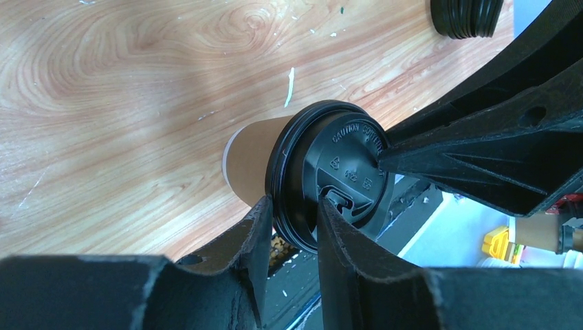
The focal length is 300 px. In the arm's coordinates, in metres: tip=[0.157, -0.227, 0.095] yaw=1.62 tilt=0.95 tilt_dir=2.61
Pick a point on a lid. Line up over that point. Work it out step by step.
Lid: pixel (331, 144)
Where the gripper would land: (294, 202)
Gap right in the image ≈ 0.018 m
Gap up in the image ≈ 0.029 m
Image right, in the arm's axes = (cos(yaw), sin(yaw)) = (cos(1.62), sin(1.62)) = (-0.049, 0.999)
Image up, in the arm's axes = (-sin(yaw), cos(yaw)) = (-0.999, -0.049)
Move = gap right · image right + gap up · image up = 0.018 · (-0.049, 0.999) + 0.029 · (-0.999, -0.049) = (-0.030, 0.017) m
Goal = tip + move = (0.157, -0.227) + (-0.030, 0.017) = (0.127, -0.210) m
Distance to move = √((-0.030)² + 0.017²) = 0.034 m
Lined up before moving (within 0.02 m)? 0.034 ≥ 0.02, so no
